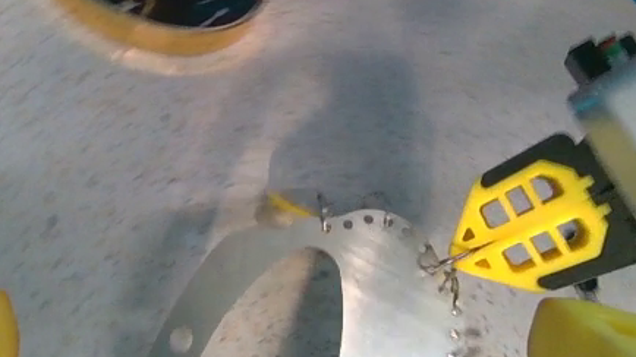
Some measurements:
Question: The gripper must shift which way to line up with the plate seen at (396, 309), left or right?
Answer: right

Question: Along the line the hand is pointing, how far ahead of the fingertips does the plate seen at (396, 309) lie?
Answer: 10.8 centimeters

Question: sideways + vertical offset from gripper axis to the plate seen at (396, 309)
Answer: 5.2 centimeters right, then 10.5 centimeters down

